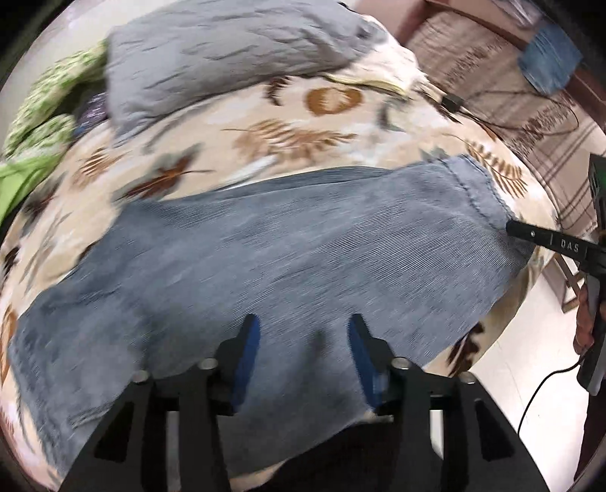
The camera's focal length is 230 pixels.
Question: How far is the leaf-print blanket at pixel (264, 125) away from the pants at pixel (284, 257) (centimeters)?
Answer: Estimated: 24.1 centimeters.

Question: Is it the case that the leaf-print blanket at pixel (264, 125) is closer to the camera than the pants at pixel (284, 257)? Return a boolean.
Answer: False

Question: Point (475, 109) or point (429, 285): which one is farther away from the camera?
Answer: Point (475, 109).

Question: Which has the larger depth value, point (486, 168) or point (216, 290)?
Answer: It's point (486, 168).

Question: Which lies at a shorter distance from the camera: point (292, 352) or point (269, 64)?
Answer: Point (292, 352) is closer.

Question: How far is point (316, 320) from me, looking through this camera (centimeters)?
Answer: I'd estimate 15.1 centimeters.

